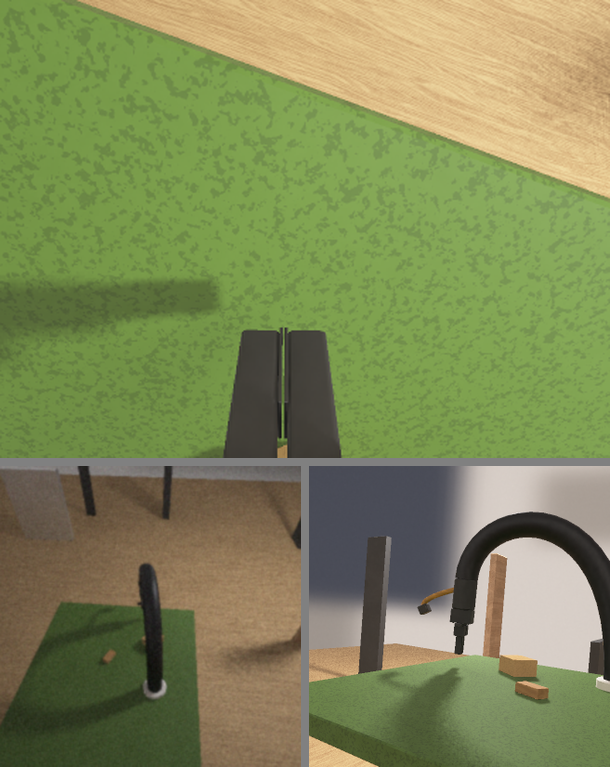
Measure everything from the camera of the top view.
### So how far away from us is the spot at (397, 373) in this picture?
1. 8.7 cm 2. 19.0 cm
2.

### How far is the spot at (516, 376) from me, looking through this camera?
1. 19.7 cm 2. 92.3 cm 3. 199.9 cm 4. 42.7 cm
1.

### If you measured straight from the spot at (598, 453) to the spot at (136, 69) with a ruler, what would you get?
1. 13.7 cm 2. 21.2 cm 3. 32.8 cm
3.

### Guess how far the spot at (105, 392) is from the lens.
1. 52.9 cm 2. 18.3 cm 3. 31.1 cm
2.

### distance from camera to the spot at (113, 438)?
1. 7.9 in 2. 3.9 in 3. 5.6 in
1.

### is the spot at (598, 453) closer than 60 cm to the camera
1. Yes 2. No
1.

